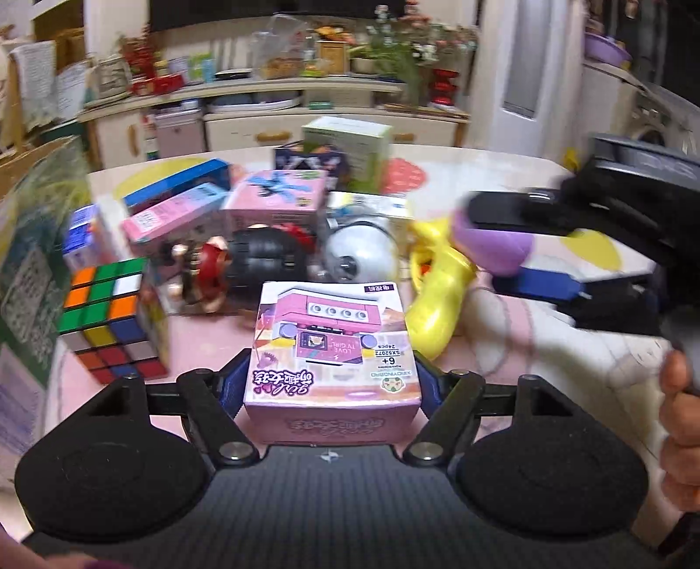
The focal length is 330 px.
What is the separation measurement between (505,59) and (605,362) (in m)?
1.356

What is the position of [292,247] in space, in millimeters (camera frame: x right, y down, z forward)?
(-28, -20, 185)

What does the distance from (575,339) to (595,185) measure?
0.177 meters

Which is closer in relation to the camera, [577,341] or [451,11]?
[577,341]

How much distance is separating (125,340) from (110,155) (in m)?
1.323

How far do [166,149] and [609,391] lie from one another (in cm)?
135.9

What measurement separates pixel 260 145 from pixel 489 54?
40.97 inches

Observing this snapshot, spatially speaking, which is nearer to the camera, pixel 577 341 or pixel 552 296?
pixel 552 296

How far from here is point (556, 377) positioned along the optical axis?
18.6cm

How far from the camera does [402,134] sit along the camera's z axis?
1.200 meters

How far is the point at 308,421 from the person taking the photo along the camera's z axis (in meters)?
0.115

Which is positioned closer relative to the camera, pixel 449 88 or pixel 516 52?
pixel 516 52

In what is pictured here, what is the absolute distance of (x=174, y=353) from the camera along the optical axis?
186 millimetres

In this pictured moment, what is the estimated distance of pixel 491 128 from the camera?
3.847ft

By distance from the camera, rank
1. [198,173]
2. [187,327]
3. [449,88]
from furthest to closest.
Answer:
1. [449,88]
2. [198,173]
3. [187,327]

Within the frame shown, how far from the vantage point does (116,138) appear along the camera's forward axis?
0.984 metres

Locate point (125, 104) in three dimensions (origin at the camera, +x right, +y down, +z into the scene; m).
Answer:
(-0.810, -0.671, 0.900)

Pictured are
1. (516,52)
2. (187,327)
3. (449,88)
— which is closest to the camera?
(187,327)

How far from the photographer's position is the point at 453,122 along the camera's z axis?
1.197 metres

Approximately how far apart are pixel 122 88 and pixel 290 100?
0.726m

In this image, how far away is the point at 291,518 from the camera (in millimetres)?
41

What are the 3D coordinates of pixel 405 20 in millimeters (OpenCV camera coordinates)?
(285, -1150, 1076)

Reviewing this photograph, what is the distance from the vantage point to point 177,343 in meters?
0.191
